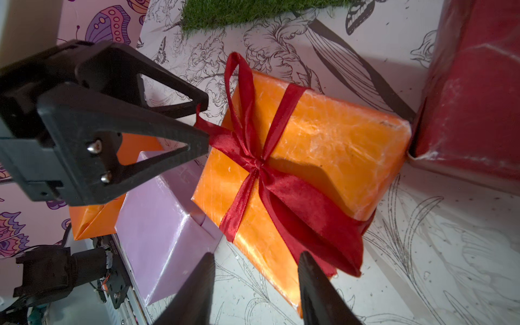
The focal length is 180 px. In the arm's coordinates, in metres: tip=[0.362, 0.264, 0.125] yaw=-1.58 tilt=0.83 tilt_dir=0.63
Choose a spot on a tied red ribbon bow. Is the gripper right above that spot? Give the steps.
Tied red ribbon bow: pixel (260, 163)
Spot straight below the gripper: (286, 245)
Gap right in the image ≈ -0.015 m
Gap up in the image ≈ 0.054 m
Image right, in the arm's axes = (cos(yaw), sin(yaw)) = (cos(-1.58), sin(-1.58)) = (-0.009, -1.000)
Image up, in the arm's axes = (-sin(yaw), cos(yaw)) = (1.000, -0.009)
Move = gap right × image right + gap up × image up = -0.015 × (-0.009, -1.000) + 0.054 × (1.000, -0.009) = (0.054, 0.015) m
Target = tip + move = (0.362, 0.264) + (0.054, 0.015) = (0.416, 0.279) m
Distance to move = √(0.054² + 0.015²) = 0.056 m
Lined up (within 0.02 m)? 0.056 ≥ 0.02, so no
